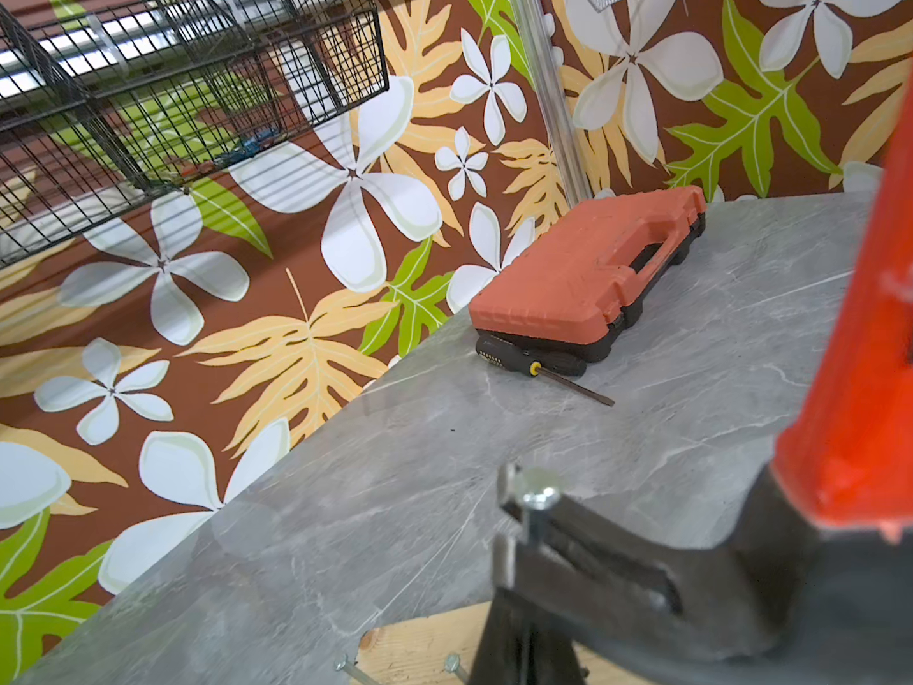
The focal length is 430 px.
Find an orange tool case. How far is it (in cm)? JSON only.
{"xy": [564, 300], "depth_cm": 43.0}
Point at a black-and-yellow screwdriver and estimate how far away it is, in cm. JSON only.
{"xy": [500, 353], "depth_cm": 47.0}
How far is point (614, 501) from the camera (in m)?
0.305
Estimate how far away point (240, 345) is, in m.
0.499
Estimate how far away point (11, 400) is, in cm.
38.5
